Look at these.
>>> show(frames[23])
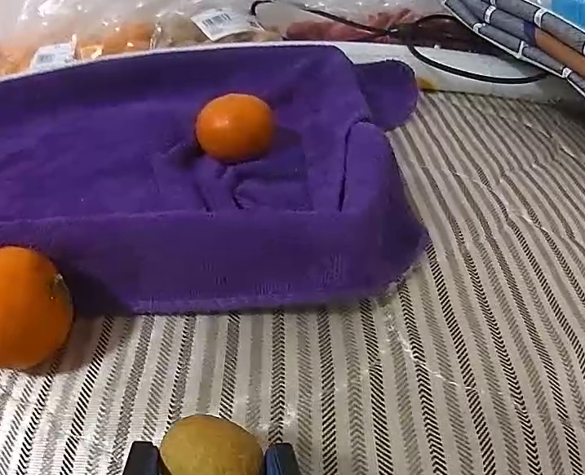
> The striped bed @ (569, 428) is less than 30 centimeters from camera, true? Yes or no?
Yes
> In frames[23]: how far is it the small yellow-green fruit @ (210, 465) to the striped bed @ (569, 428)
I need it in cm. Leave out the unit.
11.5
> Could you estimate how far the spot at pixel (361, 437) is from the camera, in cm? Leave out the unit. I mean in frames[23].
13.7
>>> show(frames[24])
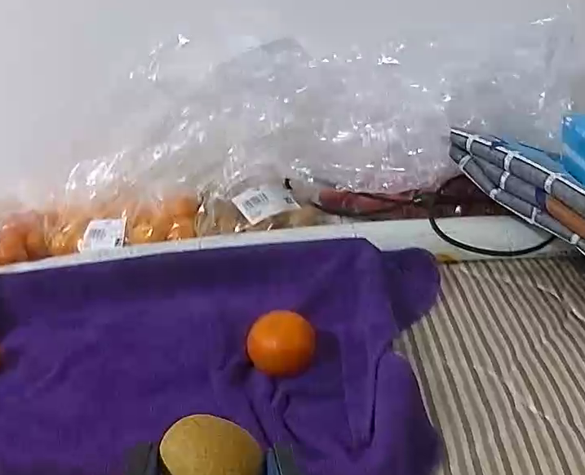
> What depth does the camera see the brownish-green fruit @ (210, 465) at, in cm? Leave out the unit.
10.0
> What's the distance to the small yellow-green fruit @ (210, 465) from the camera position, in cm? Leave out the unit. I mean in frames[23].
9.9
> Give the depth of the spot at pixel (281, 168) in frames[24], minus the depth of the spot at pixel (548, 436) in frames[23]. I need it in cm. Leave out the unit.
31.1
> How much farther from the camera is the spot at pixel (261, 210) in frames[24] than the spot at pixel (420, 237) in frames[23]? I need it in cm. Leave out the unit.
23.4
